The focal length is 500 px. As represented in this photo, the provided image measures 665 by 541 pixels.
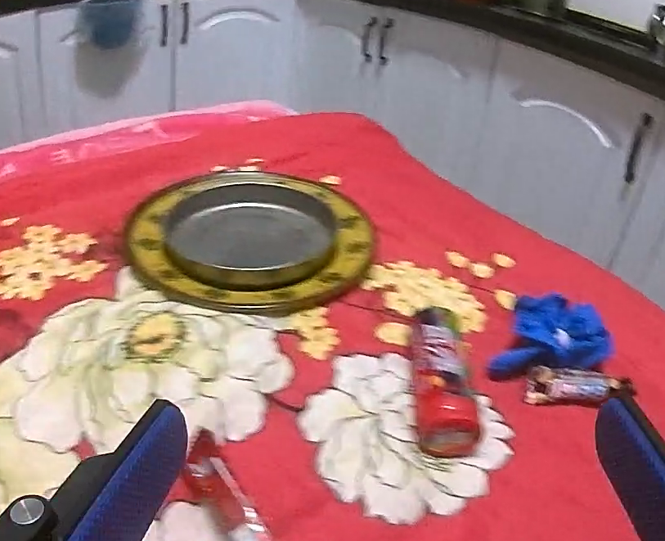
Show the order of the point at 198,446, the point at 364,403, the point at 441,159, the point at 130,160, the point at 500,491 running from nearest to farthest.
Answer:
the point at 198,446 → the point at 500,491 → the point at 364,403 → the point at 130,160 → the point at 441,159

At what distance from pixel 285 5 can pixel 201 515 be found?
1.590 meters

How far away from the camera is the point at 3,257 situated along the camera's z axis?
1.065 feet

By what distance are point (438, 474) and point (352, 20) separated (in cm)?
133.1

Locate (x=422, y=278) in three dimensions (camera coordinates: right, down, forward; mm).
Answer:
(67, 6, 373)

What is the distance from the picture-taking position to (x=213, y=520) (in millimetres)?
205

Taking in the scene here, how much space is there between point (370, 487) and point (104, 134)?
22.16 inches

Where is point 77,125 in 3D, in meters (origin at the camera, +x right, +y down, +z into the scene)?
(-0.761, -0.420, 1.310)

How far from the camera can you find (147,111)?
1417 millimetres

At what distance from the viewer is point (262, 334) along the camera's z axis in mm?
304

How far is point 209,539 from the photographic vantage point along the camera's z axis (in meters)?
0.196

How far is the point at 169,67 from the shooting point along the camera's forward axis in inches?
54.29

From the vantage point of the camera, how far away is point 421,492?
0.743 ft

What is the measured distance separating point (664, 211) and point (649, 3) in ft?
2.524

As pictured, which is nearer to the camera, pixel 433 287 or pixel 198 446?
pixel 198 446

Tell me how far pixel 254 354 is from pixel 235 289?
6.4 centimetres

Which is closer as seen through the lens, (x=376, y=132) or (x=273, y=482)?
(x=273, y=482)

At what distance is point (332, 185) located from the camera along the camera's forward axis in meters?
0.477

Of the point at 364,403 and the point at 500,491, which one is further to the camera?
the point at 364,403

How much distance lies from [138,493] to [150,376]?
7.25 inches

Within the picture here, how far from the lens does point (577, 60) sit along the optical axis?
787mm

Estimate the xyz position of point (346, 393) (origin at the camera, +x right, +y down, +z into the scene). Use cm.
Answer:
(0.7, 6.8, 27.6)

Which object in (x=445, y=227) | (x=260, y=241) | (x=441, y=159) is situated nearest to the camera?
(x=260, y=241)
